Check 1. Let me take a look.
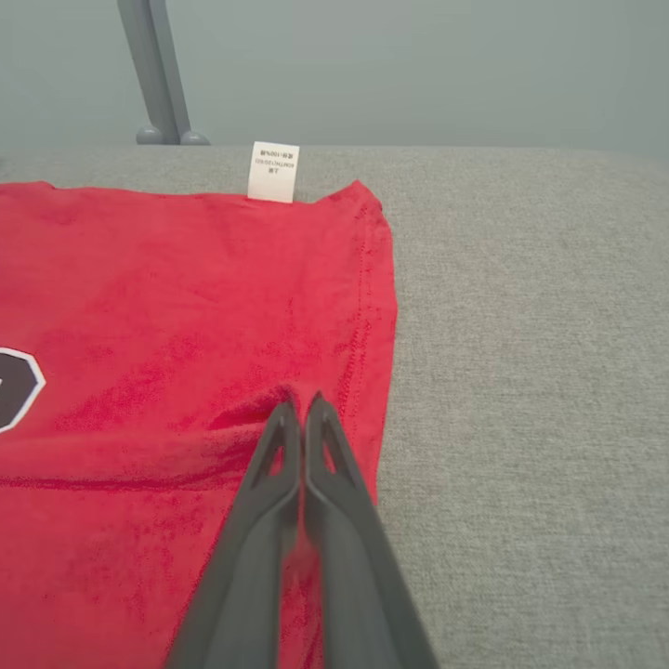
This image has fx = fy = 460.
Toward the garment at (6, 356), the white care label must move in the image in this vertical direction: down.
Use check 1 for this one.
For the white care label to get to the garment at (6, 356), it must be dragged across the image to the left.
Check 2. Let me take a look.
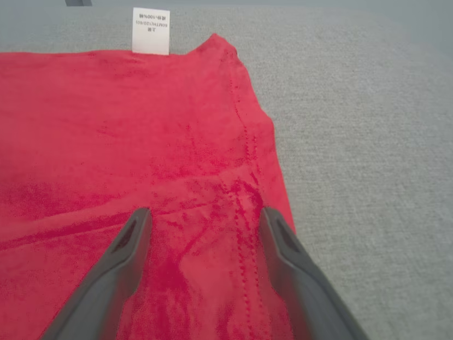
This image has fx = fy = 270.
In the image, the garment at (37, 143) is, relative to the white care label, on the left.
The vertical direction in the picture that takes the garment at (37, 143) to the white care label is up.
